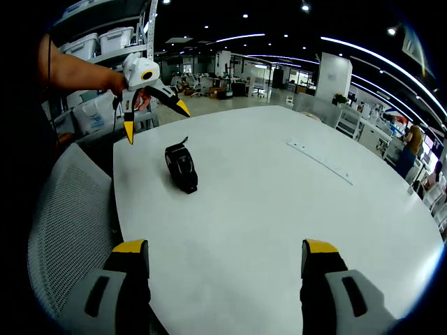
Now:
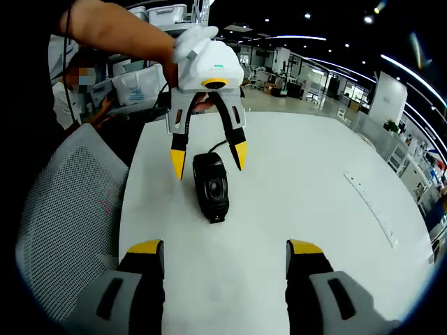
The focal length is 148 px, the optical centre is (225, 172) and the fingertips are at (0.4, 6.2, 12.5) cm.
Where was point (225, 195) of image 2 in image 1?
[193, 169]
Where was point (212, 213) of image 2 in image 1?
[187, 185]
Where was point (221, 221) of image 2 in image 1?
[195, 190]
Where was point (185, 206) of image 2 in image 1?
[164, 190]
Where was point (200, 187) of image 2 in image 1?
[174, 168]
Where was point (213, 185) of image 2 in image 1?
[183, 160]
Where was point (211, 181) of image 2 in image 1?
[181, 157]
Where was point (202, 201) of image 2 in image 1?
[177, 179]
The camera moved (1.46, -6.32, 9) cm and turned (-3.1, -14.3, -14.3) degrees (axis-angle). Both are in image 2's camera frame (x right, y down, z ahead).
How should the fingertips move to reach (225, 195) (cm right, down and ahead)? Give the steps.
In image 1: (193, 169)
Lens distortion: small
With the camera's turn undone = (193, 169) rotated by (3.1, 14.3, 14.3) degrees = (233, 158)
Disparity in y = 158 - 195 = -37 px
Pixels from centre = 158 - 172 = -14 px
Depth = (focal length * move down - pixels from centre * move ahead) / disparity = (148 * (-6.32) - (-14) * 9) / (-37) = (-935.36 - (-126)) / (-37) = -809.36 / (-37) = 21.9 cm
Right of the camera = (x - centre x) * depth / focal length = (225 - 225) * 21.9 / 148 = 0.0 cm
Down from the camera = (y - centre y) * depth / focal length = (195 - 172) * 21.9 / 148 = 3.4 cm
From the fingertips = (right, down, depth) - fingertips = (0.0, 3.4, 21.9) - (0.4, 6.2, 12.5) = (-0.4, -2.8, 9.4) cm
If I closed now, would that point be between the fingertips? no
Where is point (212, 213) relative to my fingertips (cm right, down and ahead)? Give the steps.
In image 1: (187, 185)
Lens distortion: small
With the camera's turn undone = (187, 185) rotated by (3.1, 14.3, 14.3) degrees = (223, 172)
Disparity in y = 172 - 213 = -41 px
Pixels from centre = 172 - 172 = 0 px
Depth = (focal length * move down - pixels from centre * move ahead) / disparity = (148 * (-6.32) - 0 * 9) / (-41) = (-935.36 - 0) / (-41) = -935.36 / (-41) = 22.8 cm
Right of the camera: about -2.1 cm
Down from the camera: about 6.5 cm
From the fingertips = (right, down, depth) - fingertips = (-2.1, 6.5, 22.8) - (0.4, 6.2, 12.5) = (-2.5, 0.3, 10.3) cm
If I closed now, would that point be between the fingertips? no
